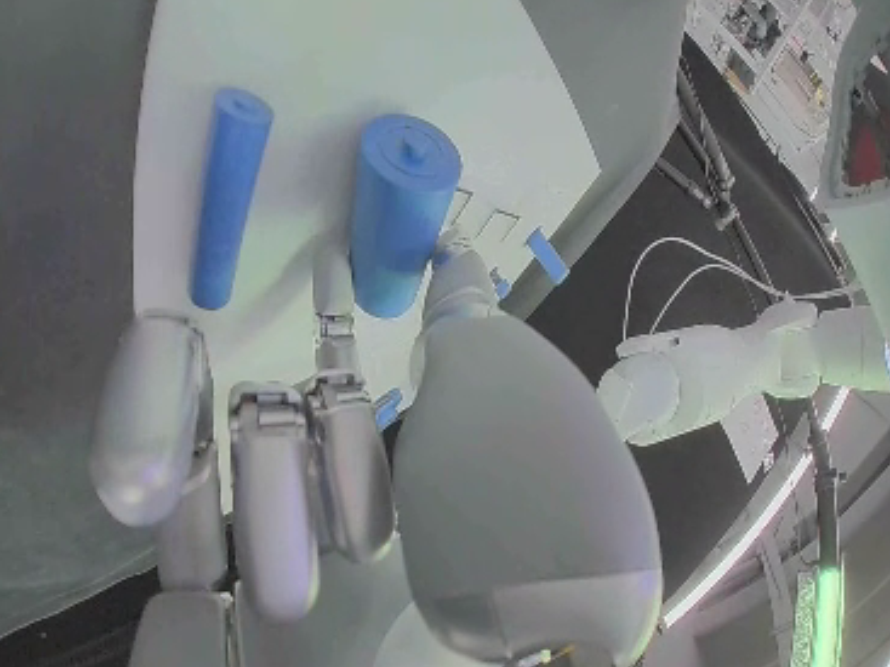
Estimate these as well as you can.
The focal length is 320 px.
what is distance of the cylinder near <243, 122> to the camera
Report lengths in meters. Roughly 0.06 meters.
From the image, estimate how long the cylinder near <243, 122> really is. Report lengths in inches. Roughly 2 inches at its longest.
